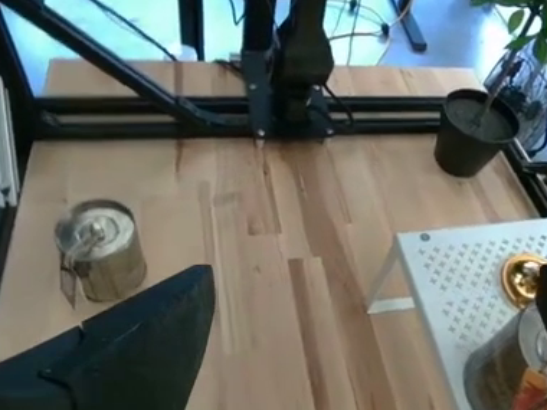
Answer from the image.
Input: would 73 centimetres of forward travel leave the gripper short of the squat silver cylinder
Output: no
Input: Please say if the squat silver cylinder is on the left or right of the tool.
Output: left
